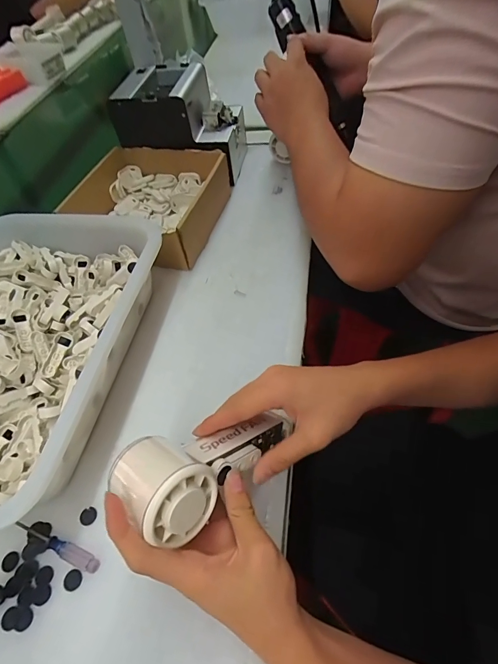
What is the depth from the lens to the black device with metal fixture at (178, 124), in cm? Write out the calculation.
Edge pixels: (111, 121), (244, 122)
Real size parallel to the image plane ≈ 22.1 cm
Size in pixels = sqrt((244 - 111)^2 + (122 - 121)^2) = 133 px
Focal length ≈ 360 px
Depth = focal length * real size / size in pixels = 360 * 22.1 / 133 = 59.8 cm
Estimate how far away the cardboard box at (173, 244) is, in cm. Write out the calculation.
Edge pixels: (81, 182), (204, 247)
Real size parallel to the image plane ≈ 21.2 cm
Size in pixels = sqrt((204 - 81)^2 + (247 - 182)^2) = 139 px
Depth = focal length * real size / size in pixels = 360 * 21.2 / 139 = 54.9 cm
